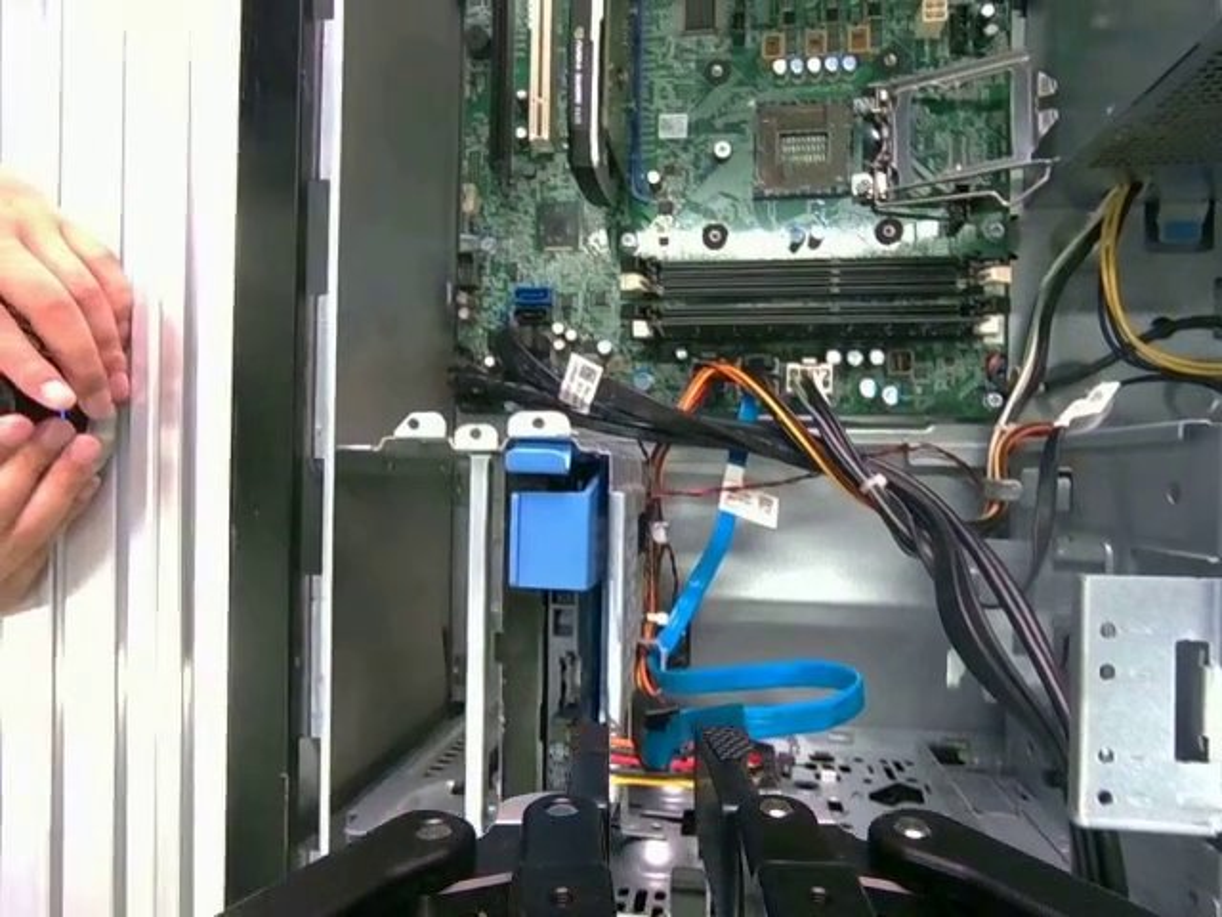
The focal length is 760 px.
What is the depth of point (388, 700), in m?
0.28
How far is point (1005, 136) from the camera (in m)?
0.32
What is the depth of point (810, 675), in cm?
22.8
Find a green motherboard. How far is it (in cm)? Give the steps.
Location: (718, 230)
Opposite edges: (461, 211), (1007, 211)
Apparent size = 1007 - 461 = 546 px
Real size ≈ 24.2 cm
Distance from the camera = focal length · real size / apparent size = 760 · 24.2 / 546 = 33.7 cm
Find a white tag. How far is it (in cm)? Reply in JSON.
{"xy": [583, 373], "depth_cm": 27.6}
